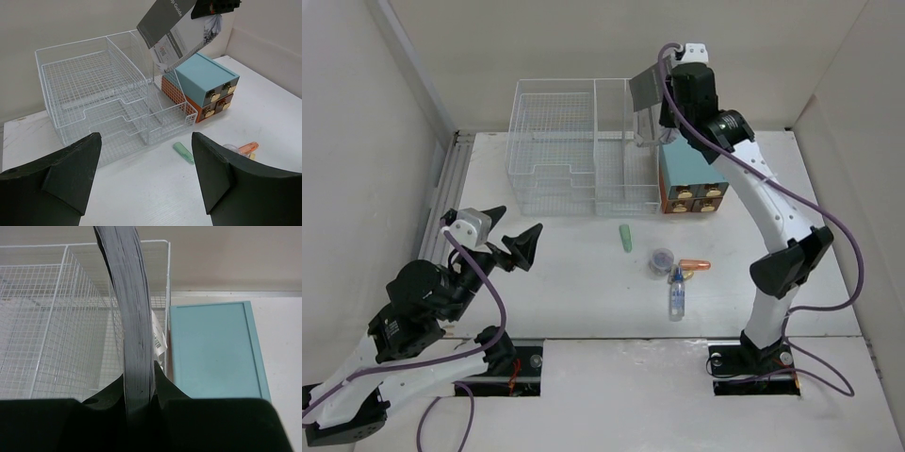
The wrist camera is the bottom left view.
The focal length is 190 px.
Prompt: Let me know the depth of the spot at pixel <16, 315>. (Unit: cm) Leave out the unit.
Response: 58.3

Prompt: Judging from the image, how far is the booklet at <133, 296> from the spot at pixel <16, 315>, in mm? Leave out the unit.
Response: 668

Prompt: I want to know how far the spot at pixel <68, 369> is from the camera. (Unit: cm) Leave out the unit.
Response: 51.2

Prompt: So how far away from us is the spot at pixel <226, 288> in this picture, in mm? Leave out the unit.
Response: 538

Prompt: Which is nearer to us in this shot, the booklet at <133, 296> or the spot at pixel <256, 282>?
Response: booklet at <133, 296>

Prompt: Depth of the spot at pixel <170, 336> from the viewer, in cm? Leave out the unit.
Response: 37.1

